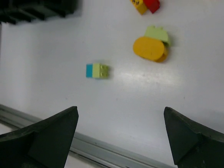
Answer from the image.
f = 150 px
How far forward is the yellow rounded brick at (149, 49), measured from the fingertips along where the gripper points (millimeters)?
about 158 mm
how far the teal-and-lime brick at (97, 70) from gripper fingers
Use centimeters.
about 20.6 cm
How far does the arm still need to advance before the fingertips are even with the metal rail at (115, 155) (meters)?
about 0.029 m
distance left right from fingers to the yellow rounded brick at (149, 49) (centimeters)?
right by 4.8 cm
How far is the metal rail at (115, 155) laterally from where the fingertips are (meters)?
left by 0.019 m
